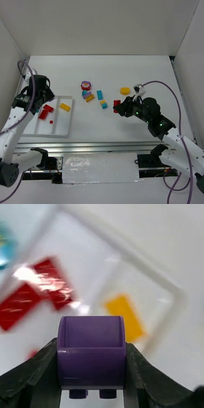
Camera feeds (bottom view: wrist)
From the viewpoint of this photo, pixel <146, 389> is 78 millimetres away.
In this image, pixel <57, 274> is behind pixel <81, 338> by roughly 199 millimetres.
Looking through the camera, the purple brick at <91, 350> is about 119 millimetres away.
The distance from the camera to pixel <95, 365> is 120 millimetres.
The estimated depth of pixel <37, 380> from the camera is 86 millimetres.
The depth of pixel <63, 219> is 344 millimetres.
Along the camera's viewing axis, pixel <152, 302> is 375 millimetres out.
